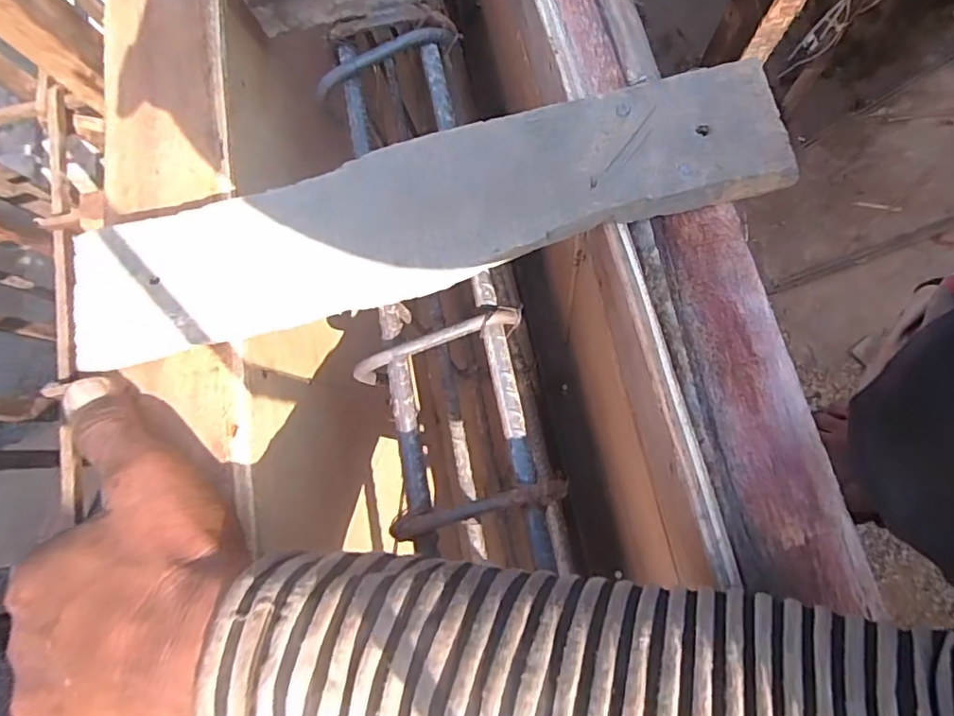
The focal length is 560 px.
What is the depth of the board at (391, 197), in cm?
27.0
